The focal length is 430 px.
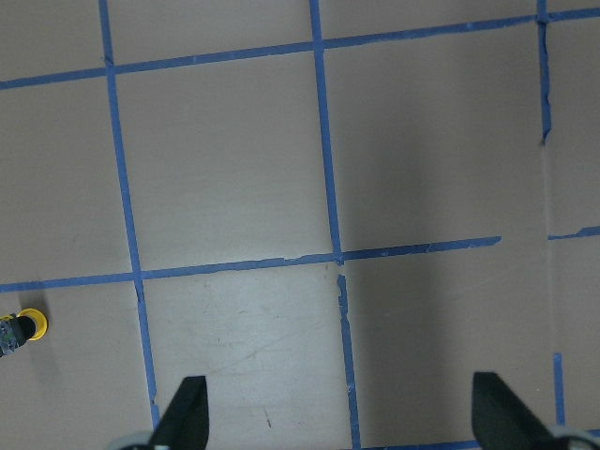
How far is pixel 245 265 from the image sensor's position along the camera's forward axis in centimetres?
51.3

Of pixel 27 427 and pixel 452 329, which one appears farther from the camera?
pixel 27 427

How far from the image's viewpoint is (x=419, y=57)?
483mm

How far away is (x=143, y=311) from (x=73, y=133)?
22.6cm

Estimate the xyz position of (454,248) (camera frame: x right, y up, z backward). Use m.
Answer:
(0.174, -0.025, -0.499)

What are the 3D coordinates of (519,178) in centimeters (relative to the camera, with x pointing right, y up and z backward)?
(24.4, 5.4, -48.9)

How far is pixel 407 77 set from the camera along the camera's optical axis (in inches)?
19.10

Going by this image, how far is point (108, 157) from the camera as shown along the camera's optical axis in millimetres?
510

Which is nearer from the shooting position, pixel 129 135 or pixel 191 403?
pixel 191 403

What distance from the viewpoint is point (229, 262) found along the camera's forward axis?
20.21 inches

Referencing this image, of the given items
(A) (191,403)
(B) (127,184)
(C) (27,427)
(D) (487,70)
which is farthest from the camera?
(C) (27,427)

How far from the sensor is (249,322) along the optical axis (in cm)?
51.8

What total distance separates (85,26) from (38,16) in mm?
57

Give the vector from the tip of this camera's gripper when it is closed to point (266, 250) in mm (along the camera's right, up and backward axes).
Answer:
(-55, 29, -350)

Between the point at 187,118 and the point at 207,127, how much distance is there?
2.6 cm

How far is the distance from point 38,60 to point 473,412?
57.1 centimetres

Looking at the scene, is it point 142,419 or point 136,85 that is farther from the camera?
point 142,419

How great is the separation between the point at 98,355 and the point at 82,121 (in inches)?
11.11

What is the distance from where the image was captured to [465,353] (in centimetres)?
50.9

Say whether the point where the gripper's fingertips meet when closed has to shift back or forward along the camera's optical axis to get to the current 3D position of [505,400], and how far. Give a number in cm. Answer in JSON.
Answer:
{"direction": "back", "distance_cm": 3.7}

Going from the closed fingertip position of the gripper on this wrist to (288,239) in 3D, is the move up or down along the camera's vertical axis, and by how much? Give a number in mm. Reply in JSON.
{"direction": "up", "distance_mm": 43}

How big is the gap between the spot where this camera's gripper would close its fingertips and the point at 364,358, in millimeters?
373

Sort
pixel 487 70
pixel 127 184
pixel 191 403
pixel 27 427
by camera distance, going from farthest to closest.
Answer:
1. pixel 27 427
2. pixel 127 184
3. pixel 487 70
4. pixel 191 403

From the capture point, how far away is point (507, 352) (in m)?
0.506

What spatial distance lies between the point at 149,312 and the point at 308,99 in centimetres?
31.4

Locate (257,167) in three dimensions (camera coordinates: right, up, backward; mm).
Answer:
(-52, 69, -502)

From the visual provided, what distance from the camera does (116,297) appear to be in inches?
20.63
